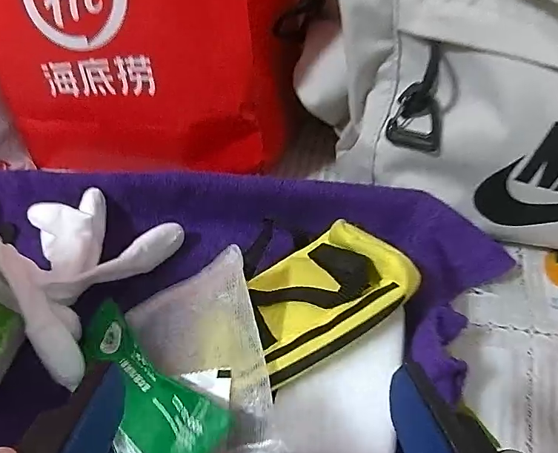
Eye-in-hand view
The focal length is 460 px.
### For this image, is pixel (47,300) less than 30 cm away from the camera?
yes

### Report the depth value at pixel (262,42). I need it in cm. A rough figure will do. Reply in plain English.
Pixel (262,42) appears at a camera distance of 27 cm.

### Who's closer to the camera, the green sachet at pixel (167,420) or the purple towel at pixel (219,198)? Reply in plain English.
For the green sachet at pixel (167,420) versus the purple towel at pixel (219,198), closer to the camera is the green sachet.

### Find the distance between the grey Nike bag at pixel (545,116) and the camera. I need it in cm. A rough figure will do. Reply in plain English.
Relative to the camera, the grey Nike bag at pixel (545,116) sits at a depth of 22 cm.

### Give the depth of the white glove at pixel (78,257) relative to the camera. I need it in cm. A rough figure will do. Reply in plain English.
The white glove at pixel (78,257) lies at roughly 26 cm from the camera.

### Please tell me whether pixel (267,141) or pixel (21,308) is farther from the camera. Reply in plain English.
Depth comparison of pixel (267,141) and pixel (21,308): the farther is pixel (267,141).

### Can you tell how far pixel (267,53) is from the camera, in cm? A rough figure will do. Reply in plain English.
The depth of pixel (267,53) is 28 cm.

